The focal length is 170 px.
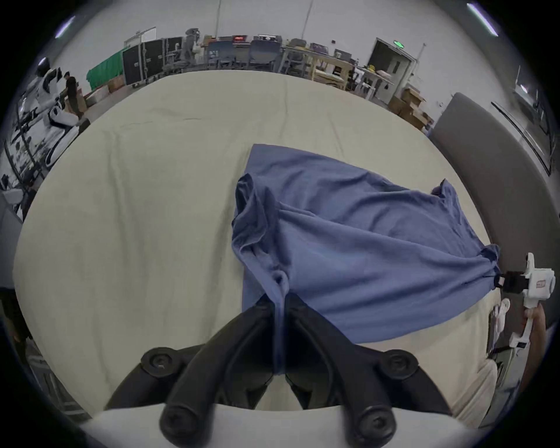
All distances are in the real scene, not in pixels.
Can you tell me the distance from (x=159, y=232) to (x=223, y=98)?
0.46m

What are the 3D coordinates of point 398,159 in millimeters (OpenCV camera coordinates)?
(348, -194, 385)

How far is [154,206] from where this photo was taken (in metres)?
0.19

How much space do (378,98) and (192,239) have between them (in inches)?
295.96

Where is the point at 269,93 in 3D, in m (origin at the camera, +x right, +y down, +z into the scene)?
(-0.039, -0.458, 0.462)

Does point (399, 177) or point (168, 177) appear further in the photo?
point (399, 177)

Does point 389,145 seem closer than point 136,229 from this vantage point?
No

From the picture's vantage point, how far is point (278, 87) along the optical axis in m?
0.53

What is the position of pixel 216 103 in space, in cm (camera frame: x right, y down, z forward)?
(-18.2, -34.7, 37.0)

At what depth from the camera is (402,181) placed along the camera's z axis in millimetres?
322

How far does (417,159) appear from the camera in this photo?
1.449ft

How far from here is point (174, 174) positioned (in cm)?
22.0

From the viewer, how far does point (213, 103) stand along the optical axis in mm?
372

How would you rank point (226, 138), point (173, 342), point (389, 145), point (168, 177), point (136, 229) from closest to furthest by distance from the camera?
point (173, 342) < point (136, 229) < point (168, 177) < point (226, 138) < point (389, 145)

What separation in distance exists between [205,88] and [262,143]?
481 mm

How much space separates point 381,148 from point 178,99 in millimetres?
669

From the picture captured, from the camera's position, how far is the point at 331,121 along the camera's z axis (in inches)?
15.93

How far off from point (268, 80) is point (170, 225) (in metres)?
0.81

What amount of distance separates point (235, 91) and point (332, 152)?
1.424 feet

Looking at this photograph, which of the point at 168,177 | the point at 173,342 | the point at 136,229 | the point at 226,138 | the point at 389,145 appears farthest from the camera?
the point at 389,145

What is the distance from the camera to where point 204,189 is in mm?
214

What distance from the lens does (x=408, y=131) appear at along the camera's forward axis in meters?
0.65
